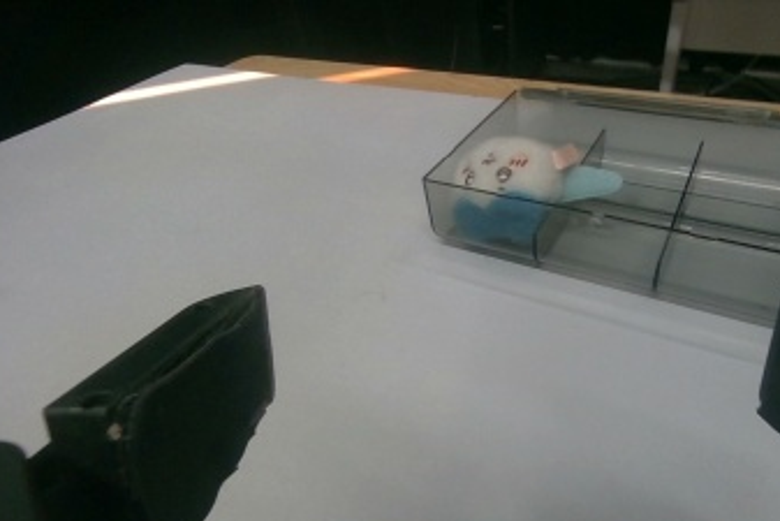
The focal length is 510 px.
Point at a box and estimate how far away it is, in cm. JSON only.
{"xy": [755, 216], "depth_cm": 25.5}
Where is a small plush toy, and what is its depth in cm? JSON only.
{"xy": [528, 177], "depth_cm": 24.9}
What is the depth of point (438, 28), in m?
1.547
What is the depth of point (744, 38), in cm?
148.2
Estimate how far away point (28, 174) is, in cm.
41.3
